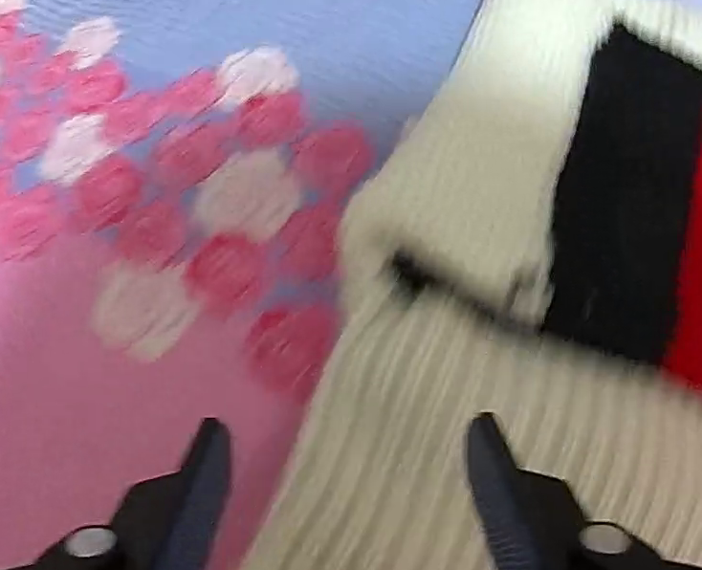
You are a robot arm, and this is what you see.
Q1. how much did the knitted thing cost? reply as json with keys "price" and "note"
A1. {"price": null, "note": "can't tell the price from the photo"}

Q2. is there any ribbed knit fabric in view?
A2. yes, there is

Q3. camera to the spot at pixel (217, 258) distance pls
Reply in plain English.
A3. The camera depth at the spot at pixel (217, 258) is 202 mm.

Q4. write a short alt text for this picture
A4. a cream knit with black and red panels lies on pink and blue fabric with round pink and white shapes, above two dark gripper fingers.

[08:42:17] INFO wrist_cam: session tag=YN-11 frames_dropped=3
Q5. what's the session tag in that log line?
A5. the session tag is YN-11.

